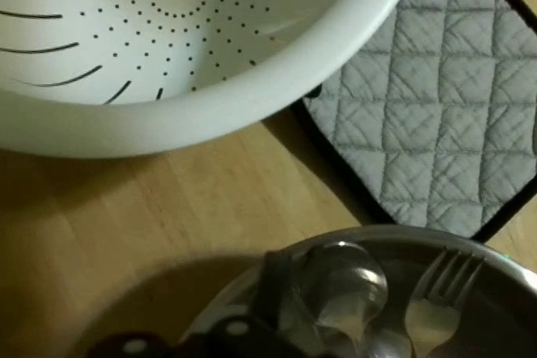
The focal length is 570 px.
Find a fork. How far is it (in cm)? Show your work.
Position in the image: (442, 290)
Edges: (404, 315), (453, 334)
Apparent size = √((453 − 404)² + (334 − 315)²) = 53 px
True size ≈ 2.6 cm
Distance from the camera = focal length × true size / apparent size = 570 × 2.6 / 53 = 28.0 cm
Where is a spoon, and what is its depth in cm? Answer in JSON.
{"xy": [342, 276], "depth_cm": 24.3}
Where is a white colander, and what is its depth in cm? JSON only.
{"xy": [66, 43], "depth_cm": 33.1}
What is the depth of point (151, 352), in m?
0.105
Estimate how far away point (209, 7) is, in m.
0.356
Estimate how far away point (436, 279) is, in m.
0.265
